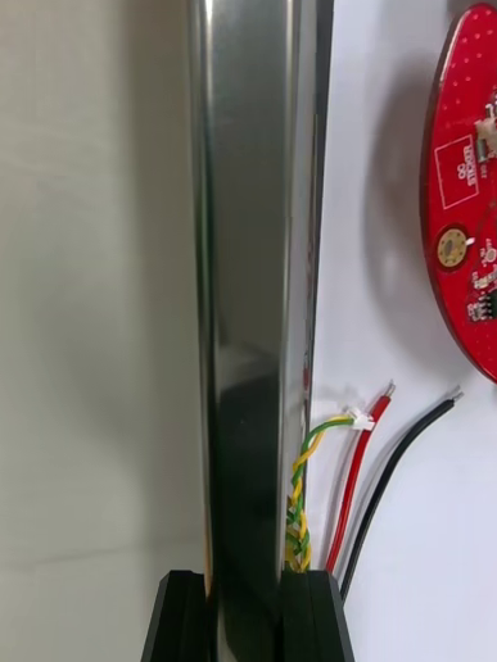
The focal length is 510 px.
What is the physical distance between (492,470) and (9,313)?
131 mm

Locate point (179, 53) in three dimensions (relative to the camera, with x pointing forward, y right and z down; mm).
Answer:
(91, -12, -50)

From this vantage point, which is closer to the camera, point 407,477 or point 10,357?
point 10,357

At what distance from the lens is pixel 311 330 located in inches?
4.42

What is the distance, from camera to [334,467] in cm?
12.9

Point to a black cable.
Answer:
(391, 467)

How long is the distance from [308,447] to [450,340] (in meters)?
0.043

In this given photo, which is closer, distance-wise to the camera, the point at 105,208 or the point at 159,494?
the point at 105,208

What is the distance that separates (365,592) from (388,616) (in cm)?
1.6

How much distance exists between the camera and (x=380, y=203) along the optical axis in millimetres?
108

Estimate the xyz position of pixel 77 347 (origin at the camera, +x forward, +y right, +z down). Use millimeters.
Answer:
(106, -36, 3)

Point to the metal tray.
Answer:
(249, 250)

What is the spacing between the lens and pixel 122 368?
0.110m

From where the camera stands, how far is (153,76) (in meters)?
0.091

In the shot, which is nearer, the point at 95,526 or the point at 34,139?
the point at 34,139

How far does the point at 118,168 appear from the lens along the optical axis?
0.313 ft

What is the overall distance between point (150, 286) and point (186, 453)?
1.63 inches

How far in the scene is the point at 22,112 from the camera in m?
0.090

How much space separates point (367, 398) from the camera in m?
0.124
